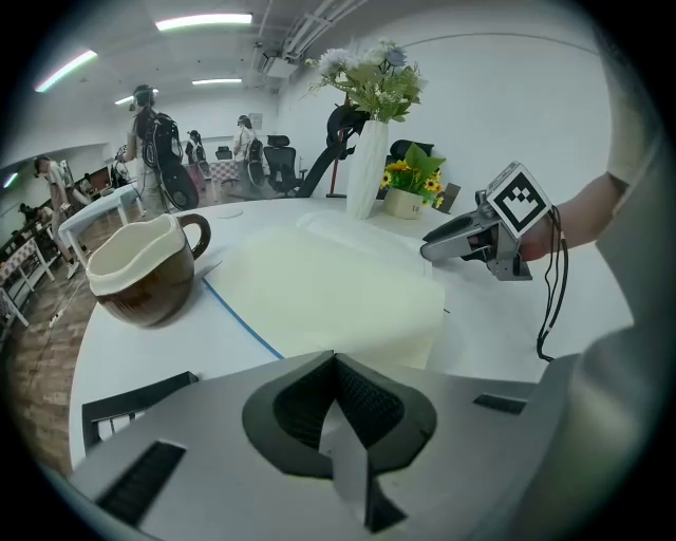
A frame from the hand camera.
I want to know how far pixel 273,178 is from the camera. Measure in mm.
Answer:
2162
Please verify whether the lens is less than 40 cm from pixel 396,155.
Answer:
no
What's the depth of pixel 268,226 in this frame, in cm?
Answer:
26.3
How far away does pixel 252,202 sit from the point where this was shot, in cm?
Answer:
35.9
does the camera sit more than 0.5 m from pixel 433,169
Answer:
no
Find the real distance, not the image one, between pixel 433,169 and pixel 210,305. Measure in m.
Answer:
0.513
